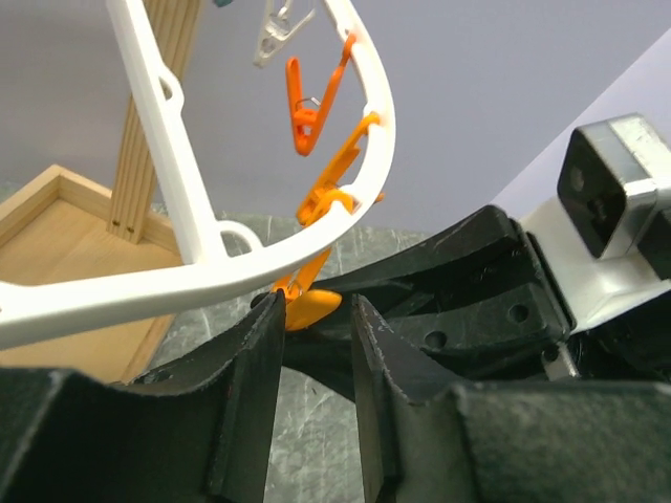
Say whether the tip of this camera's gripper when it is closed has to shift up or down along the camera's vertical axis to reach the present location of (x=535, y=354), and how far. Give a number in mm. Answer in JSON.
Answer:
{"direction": "down", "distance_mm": 22}

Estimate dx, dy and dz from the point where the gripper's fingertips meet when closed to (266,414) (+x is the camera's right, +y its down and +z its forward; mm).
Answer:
(-11, 24, -44)

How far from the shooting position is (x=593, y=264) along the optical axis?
162 millimetres

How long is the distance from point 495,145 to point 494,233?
74.4cm

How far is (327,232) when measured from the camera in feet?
0.476

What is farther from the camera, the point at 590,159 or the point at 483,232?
the point at 483,232

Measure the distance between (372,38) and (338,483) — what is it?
0.599 meters

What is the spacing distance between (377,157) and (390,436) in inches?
5.59

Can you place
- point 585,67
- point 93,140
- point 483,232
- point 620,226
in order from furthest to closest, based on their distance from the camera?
1. point 585,67
2. point 93,140
3. point 483,232
4. point 620,226

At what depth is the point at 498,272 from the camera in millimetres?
175

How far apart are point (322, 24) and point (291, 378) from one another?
1.581 ft

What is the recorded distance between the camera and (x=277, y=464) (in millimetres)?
501

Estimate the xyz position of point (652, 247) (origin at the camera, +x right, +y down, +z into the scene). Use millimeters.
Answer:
(114, -2, 145)

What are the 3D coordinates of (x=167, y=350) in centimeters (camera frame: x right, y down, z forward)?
(-21.4, 12.4, 52.4)

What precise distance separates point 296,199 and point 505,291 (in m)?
0.645

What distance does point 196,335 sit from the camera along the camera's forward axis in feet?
1.825

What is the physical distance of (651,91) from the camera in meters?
0.738

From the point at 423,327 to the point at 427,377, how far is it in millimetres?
93

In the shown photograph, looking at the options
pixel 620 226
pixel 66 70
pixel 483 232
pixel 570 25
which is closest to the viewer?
pixel 620 226

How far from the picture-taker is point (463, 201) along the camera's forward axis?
967mm

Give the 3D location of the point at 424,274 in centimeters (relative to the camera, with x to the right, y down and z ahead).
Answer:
(4.0, 0.9, 18.1)

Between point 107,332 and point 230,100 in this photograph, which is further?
point 230,100

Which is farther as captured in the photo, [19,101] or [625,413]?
[19,101]

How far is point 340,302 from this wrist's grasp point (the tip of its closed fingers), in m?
0.032

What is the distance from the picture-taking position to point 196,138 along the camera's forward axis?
1.988 feet

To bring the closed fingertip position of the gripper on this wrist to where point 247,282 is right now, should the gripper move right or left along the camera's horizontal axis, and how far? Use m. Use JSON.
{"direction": "left", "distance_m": 0.020}

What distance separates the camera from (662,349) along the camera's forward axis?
19.0 centimetres
